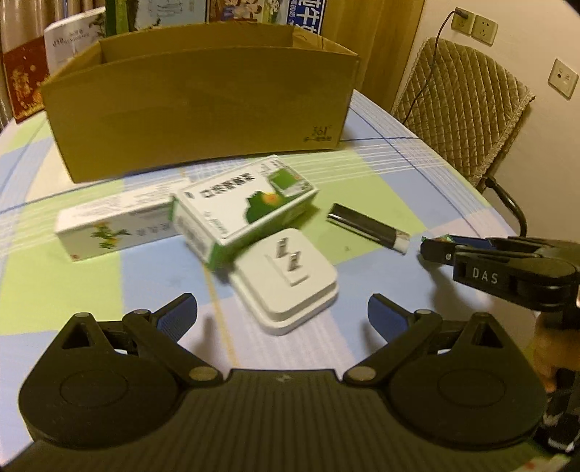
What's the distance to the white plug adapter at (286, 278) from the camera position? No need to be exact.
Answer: roughly 7 in
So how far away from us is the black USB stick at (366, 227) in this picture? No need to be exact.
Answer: roughly 9 in
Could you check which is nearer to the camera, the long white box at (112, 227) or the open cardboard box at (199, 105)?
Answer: the long white box
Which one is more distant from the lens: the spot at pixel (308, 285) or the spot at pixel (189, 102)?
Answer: the spot at pixel (189, 102)
